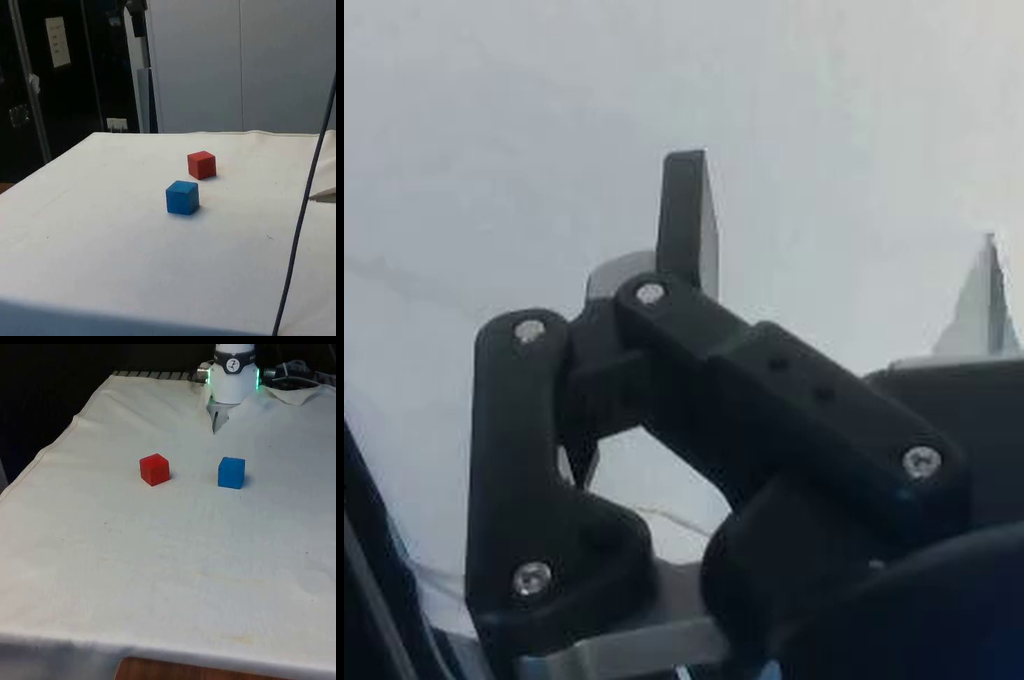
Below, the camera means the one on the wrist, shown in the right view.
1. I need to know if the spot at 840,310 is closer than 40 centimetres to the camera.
No
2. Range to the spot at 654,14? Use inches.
Approx. 24 inches
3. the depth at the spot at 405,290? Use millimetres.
Approx. 749 millimetres
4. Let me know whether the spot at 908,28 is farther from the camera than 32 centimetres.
Yes
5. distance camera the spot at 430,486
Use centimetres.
Approx. 87 centimetres
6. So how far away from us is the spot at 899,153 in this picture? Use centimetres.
Approx. 66 centimetres
